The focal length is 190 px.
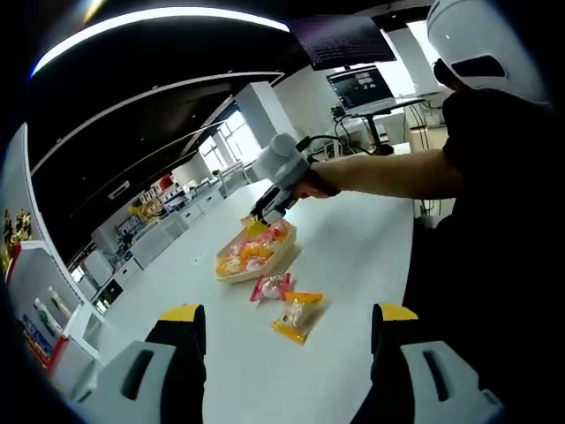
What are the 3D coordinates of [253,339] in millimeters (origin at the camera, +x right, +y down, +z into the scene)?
(-49, 175, 217)

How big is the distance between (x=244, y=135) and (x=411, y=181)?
5.454 m

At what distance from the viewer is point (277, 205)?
309 mm

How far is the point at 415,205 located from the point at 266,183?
2.849ft

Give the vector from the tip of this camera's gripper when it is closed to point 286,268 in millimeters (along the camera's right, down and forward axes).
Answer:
(-1, 46, 208)

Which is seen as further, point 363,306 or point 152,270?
point 152,270

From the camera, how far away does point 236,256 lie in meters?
0.405

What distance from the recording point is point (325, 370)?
14.2cm

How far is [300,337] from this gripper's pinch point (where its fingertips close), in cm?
12.0

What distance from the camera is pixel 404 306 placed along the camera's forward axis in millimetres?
166

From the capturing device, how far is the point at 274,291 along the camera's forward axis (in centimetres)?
26.6

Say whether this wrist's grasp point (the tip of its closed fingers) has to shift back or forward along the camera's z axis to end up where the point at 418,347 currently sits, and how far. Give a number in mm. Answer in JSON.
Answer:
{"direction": "back", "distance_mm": 75}

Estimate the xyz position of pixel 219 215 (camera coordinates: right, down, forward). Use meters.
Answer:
(-0.374, 0.000, 0.962)

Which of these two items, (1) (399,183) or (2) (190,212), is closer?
(1) (399,183)

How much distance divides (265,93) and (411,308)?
4838 millimetres

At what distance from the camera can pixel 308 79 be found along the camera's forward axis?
3838 millimetres

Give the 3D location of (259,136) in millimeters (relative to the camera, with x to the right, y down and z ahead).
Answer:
(-708, -1943, 4294)

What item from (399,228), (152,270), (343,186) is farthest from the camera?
(152,270)

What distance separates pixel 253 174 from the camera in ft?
10.317

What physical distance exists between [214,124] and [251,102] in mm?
1783

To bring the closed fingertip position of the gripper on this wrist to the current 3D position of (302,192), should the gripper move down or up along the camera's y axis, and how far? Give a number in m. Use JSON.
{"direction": "up", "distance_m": 0.089}

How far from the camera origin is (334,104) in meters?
3.934

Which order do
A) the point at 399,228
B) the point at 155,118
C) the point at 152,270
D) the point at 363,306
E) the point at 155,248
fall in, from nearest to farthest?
the point at 363,306
the point at 399,228
the point at 152,270
the point at 155,248
the point at 155,118

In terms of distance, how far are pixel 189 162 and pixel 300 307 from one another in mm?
6618

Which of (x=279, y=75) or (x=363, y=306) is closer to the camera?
(x=363, y=306)

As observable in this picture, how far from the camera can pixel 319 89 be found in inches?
153.15

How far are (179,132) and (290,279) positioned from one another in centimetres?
551.3
